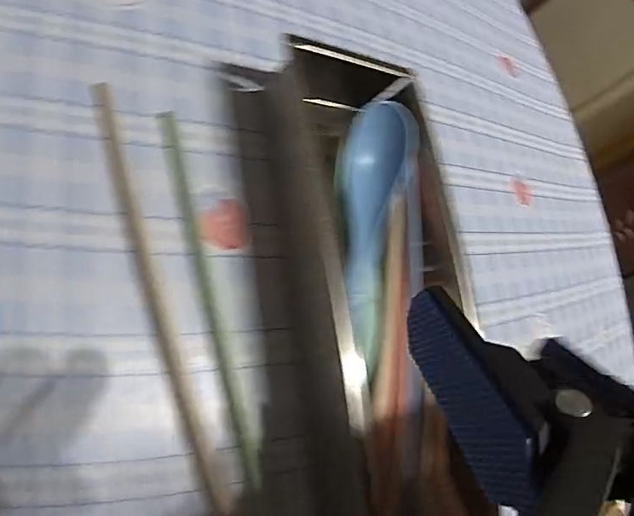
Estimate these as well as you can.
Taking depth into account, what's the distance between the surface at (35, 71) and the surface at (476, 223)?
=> approx. 0.300 meters
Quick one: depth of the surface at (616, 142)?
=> approx. 1.820 meters
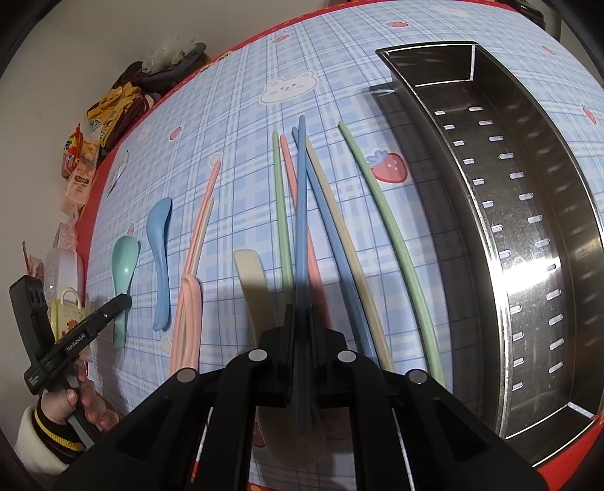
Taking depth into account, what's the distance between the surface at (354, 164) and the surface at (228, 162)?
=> approx. 0.120 meters
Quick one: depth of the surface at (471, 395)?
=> approx. 0.084 meters
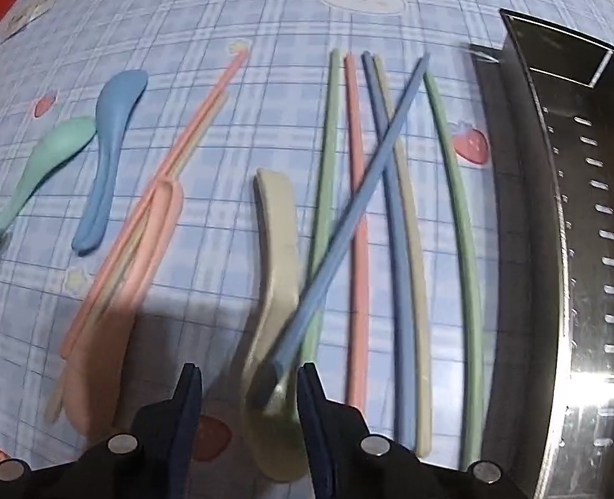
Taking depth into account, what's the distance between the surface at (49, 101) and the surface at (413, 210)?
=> approx. 0.295 meters
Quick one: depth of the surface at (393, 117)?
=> approx. 0.203 meters
